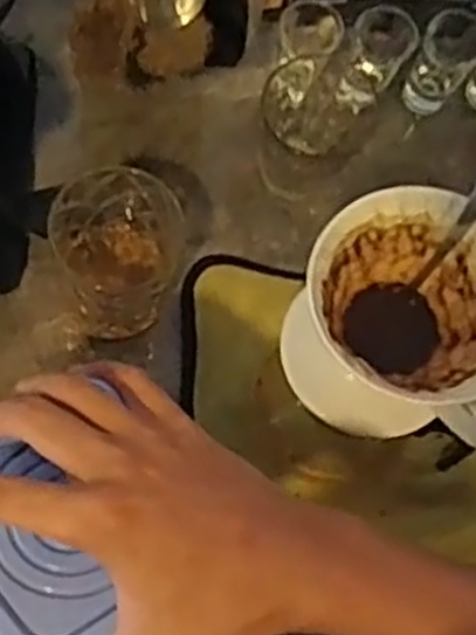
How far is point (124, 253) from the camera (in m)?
0.547
